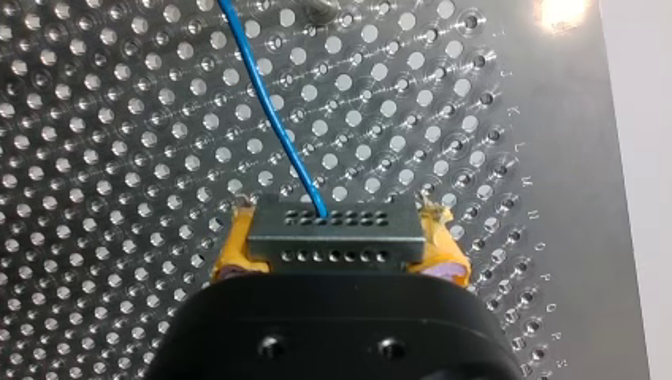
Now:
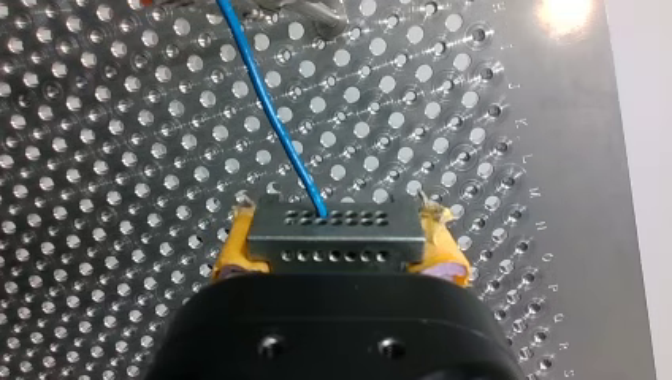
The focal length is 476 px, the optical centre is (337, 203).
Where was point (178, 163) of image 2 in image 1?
[168, 152]
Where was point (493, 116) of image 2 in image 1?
[485, 104]
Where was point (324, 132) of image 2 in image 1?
[315, 120]
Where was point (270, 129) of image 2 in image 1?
[262, 118]
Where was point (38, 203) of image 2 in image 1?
[28, 193]
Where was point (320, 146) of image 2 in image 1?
[312, 135]
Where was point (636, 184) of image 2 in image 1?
[628, 173]
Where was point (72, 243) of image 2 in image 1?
[62, 233]
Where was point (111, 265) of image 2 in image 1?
[102, 255]
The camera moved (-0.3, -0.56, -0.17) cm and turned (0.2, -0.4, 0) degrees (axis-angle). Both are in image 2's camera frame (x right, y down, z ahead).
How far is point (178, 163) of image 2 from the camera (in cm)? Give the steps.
Same point in image 1: (168, 152)
Lens distortion: small
Corrected for the turn = (168, 152) rotated by (-0.2, 0.4, 0) degrees = (172, 154)
Parallax in y = 154 - 163 = -9 px, too small to triangulate
Estimated depth ~ 31.3 cm
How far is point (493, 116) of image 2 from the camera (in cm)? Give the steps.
Same point in image 1: (485, 104)
Lens distortion: small
Corrected for the turn = (485, 104) rotated by (-0.2, 0.4, 0) degrees = (489, 106)
Parallax in y = 106 - 116 = -10 px
Pixels from centre = 106 - 203 = -97 px
Depth = (focal length * move down - pixels from centre * move ahead) / parallax = (476 * (-0.56) - (-97) * (-0.17)) / (-10) = (-266.56 - 16.49) / (-10) = -283.05 / (-10) = 28.3 cm
